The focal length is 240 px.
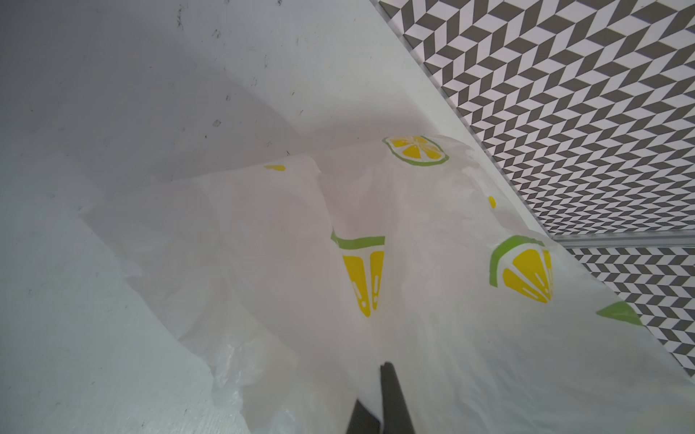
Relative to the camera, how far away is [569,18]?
29.5cm

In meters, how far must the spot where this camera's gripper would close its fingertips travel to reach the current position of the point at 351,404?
0.081

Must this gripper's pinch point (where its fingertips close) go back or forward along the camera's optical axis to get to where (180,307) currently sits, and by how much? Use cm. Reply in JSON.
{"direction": "forward", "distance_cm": 7.5}

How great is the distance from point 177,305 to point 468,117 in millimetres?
492

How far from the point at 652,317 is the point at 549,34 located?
740 millimetres

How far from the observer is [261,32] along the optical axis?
0.720ft

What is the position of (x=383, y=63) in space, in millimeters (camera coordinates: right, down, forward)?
(20, -207, 316)

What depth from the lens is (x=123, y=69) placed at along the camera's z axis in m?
0.161

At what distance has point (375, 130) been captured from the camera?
309 mm

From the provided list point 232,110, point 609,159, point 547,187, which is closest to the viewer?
point 232,110

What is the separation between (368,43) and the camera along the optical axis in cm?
30.2

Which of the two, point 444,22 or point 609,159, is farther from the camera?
point 609,159

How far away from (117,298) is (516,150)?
0.610 metres

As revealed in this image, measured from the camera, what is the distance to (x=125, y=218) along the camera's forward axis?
15.6 cm

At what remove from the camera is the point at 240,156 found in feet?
0.670

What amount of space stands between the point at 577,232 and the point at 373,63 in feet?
2.573

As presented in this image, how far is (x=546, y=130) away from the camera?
17.43 inches

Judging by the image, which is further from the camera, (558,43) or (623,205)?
(623,205)

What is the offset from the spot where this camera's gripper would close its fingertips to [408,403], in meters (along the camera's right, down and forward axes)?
(0.026, 0.054, 0.068)

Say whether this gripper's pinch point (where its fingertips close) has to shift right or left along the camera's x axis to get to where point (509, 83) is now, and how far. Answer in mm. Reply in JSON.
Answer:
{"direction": "right", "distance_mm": 221}

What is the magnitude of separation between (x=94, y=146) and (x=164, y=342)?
0.126m

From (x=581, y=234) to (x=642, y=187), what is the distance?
0.821ft

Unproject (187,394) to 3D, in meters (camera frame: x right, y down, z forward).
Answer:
(-0.131, 0.108, 0.175)

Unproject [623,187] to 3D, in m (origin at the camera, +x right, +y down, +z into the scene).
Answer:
(0.552, -0.097, 0.529)

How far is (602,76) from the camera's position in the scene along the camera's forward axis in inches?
13.48

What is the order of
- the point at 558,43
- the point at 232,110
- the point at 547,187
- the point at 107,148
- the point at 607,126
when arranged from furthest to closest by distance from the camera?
the point at 547,187, the point at 607,126, the point at 558,43, the point at 232,110, the point at 107,148

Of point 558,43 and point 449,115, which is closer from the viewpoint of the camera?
point 558,43
